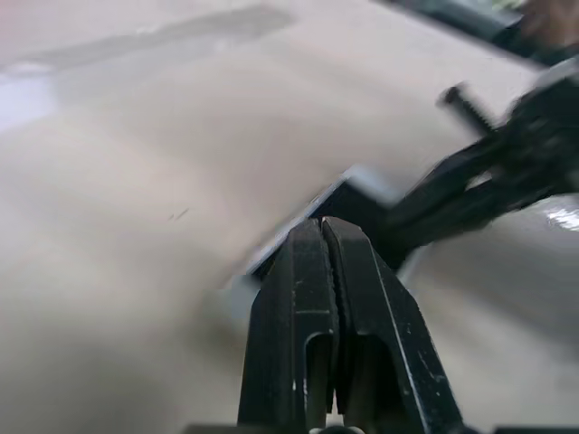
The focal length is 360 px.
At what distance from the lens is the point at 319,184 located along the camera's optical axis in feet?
0.67

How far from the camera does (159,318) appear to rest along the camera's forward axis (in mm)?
125

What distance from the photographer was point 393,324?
0.200ft

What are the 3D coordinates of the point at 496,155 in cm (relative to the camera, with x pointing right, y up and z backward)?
(9.1, 2.8, -15.6)

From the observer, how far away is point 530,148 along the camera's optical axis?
0.485ft

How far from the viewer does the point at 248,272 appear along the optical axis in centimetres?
15.0

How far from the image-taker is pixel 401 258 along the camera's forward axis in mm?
169

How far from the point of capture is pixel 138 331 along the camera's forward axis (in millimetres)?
120

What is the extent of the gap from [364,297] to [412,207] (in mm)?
117

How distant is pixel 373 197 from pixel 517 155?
0.07 metres

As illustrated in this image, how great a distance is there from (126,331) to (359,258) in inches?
3.48

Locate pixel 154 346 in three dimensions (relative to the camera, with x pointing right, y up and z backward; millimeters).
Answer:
(-45, -43, -118)

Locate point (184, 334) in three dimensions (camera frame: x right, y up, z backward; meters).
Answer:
(-0.037, -0.041, -0.124)

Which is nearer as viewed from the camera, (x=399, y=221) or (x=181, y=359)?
(x=181, y=359)

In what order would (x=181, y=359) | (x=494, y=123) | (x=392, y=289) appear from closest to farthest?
(x=392, y=289), (x=181, y=359), (x=494, y=123)

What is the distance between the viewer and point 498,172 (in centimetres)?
15.8

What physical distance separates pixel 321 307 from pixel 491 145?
135mm

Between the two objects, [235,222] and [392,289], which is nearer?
[392,289]

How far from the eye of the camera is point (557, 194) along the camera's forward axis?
15.2 centimetres

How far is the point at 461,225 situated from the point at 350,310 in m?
0.12

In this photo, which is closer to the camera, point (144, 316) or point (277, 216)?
point (144, 316)

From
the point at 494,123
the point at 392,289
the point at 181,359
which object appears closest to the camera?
the point at 392,289

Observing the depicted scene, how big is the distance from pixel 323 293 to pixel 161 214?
114 mm
